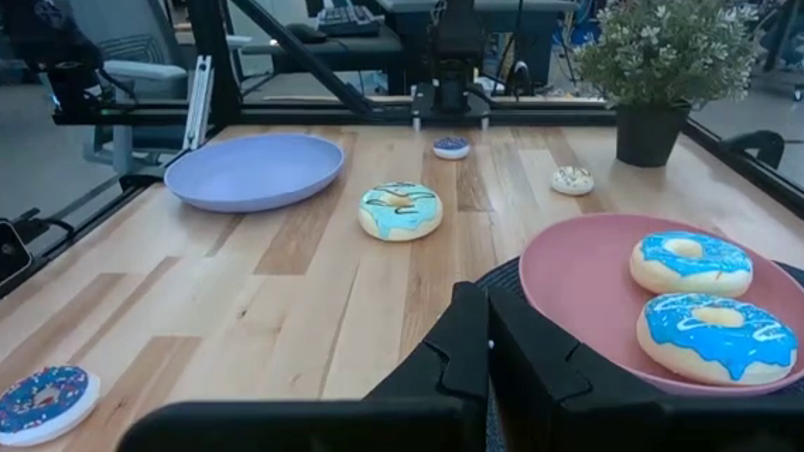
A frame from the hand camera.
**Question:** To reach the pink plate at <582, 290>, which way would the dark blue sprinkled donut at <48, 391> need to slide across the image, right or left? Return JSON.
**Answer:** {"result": "right"}

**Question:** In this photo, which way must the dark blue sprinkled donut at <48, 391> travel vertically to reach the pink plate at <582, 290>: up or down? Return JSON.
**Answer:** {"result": "up"}

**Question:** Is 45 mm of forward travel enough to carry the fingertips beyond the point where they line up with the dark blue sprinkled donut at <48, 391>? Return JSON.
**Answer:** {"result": false}

